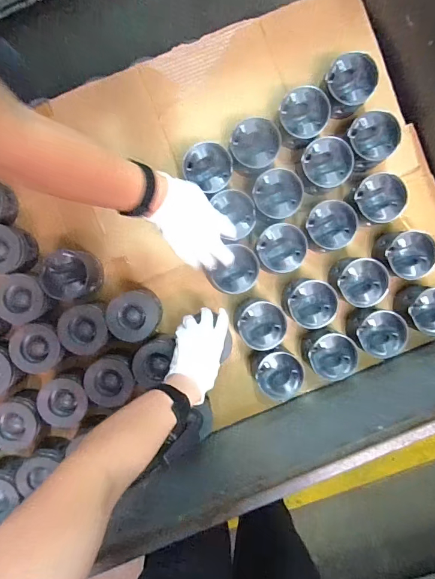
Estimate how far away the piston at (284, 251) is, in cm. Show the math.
Opposite edges: (255, 248), (307, 248)
True size ≈ 9.9 cm
Size in pixels = 307 - 255 = 52 px
Focal length ≈ 370 px
Depth = focal length · true size / size in pixels = 370 · 9.9 / 52 = 70.4 cm
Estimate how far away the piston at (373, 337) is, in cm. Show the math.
Opposite edges: (346, 333), (408, 333)
True size ≈ 12.0 cm
Size in pixels = 408 - 346 = 62 px
Depth = focal length · true size / size in pixels = 370 · 12.0 / 62 = 71.6 cm
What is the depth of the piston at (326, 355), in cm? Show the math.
Opposite edges: (302, 355), (358, 355)
True size ≈ 11.0 cm
Size in pixels = 358 - 302 = 56 px
Depth = focal length · true size / size in pixels = 370 · 11.0 / 56 = 72.7 cm
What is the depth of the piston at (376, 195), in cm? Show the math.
Opposite edges: (351, 198), (407, 198)
True size ≈ 10.5 cm
Size in pixels = 407 - 351 = 56 px
Depth = focal length · true size / size in pixels = 370 · 10.5 / 56 = 69.4 cm
